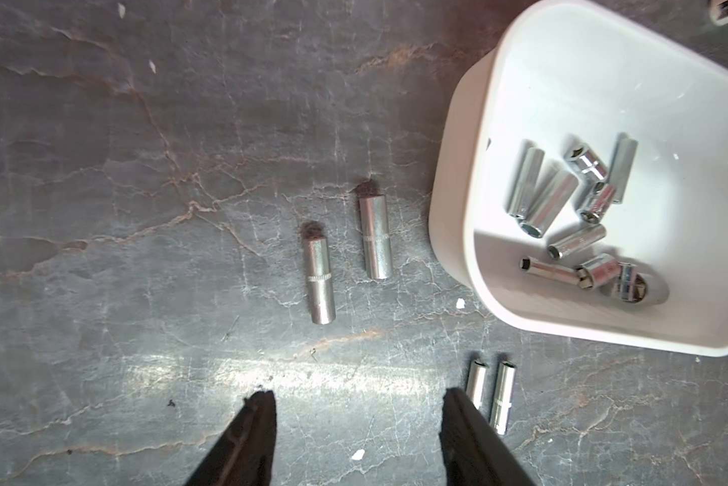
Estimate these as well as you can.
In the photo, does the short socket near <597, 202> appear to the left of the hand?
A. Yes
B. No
B. No
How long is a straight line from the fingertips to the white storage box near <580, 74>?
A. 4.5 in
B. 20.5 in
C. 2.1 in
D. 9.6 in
D. 9.6 in
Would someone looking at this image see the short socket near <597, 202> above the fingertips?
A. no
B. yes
B. yes
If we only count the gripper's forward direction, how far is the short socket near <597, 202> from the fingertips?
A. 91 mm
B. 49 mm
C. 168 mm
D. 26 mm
C. 168 mm
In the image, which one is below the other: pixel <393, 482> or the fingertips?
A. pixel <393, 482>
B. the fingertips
A. pixel <393, 482>
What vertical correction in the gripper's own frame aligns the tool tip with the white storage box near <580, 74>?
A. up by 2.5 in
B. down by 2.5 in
A. up by 2.5 in
